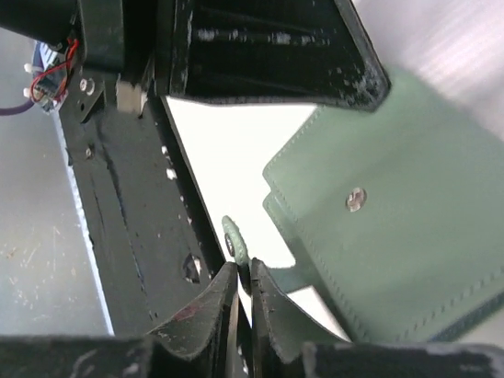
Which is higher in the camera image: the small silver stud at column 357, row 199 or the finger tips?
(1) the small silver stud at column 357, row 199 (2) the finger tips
1
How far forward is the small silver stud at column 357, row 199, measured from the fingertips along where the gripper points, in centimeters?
1.7 centimeters
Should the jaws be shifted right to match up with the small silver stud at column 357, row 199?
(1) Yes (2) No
1
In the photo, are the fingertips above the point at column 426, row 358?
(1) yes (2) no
1
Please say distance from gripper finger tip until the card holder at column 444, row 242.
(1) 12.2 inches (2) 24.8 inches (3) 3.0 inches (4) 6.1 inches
3
